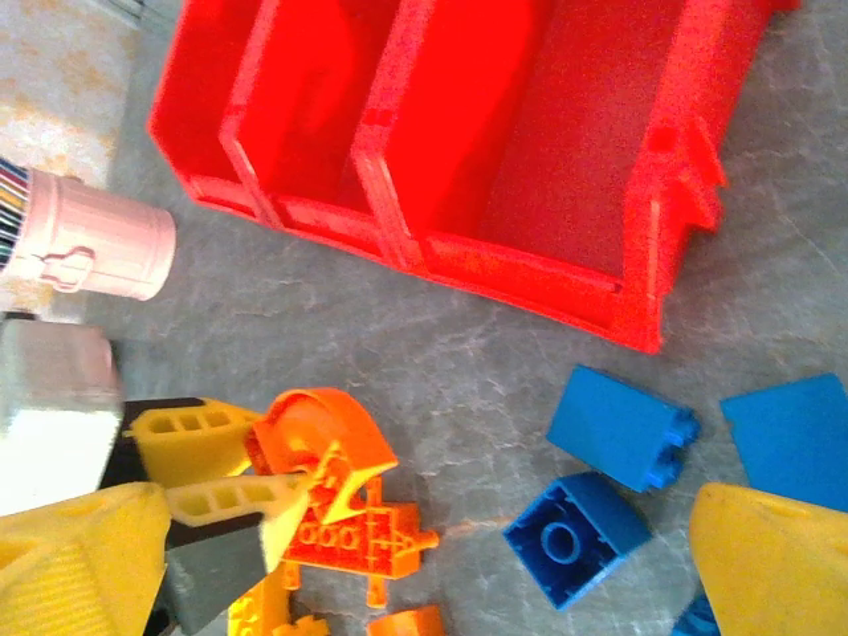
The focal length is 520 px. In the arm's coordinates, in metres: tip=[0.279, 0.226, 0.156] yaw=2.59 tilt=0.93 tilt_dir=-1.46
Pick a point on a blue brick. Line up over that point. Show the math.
Blue brick: at (578, 530)
Going straight down, the gripper lands at: (632, 474)
Error right in the picture ≈ -0.018 m
Error up in the picture ≈ -0.019 m
Picture right, in the arm's axes = (cos(yaw), sin(yaw)) = (cos(2.59), sin(2.59)) = (-0.852, 0.524)
Picture up, in the arm's axes = (-sin(yaw), cos(yaw)) = (-0.524, -0.852)
Move = error right × picture right + error up × picture up = -0.018 × (-0.852, 0.524) + (-0.019) × (-0.524, -0.852) = (0.025, 0.007) m
Target = tip + move = (0.279, 0.226) + (0.025, 0.007) = (0.304, 0.233) m
Distance to move = √(0.025² + 0.007²) = 0.026 m
Lined up before moving (within 0.02 m)? 0.026 ≥ 0.02, so no
